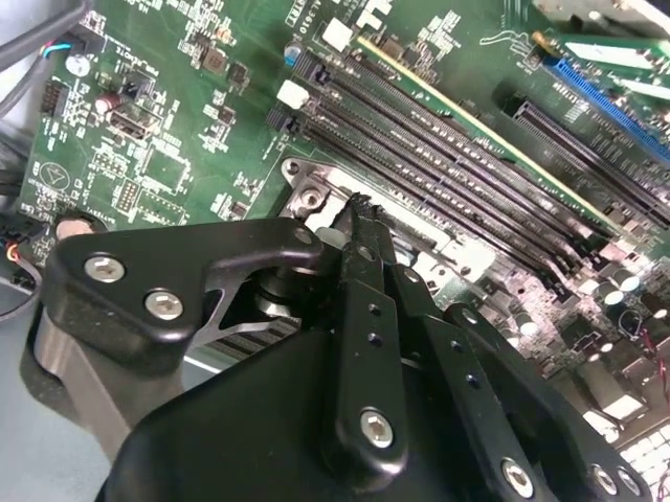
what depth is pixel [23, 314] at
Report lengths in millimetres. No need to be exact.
190 millimeters
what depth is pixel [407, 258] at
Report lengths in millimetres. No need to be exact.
186 millimeters
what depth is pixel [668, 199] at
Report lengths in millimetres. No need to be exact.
177 millimeters
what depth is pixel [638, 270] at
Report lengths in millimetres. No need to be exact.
195 millimeters
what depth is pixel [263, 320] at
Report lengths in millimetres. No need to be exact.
106 millimeters
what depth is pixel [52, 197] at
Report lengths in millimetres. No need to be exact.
181 millimeters
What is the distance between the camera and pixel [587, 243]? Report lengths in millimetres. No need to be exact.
183 millimeters
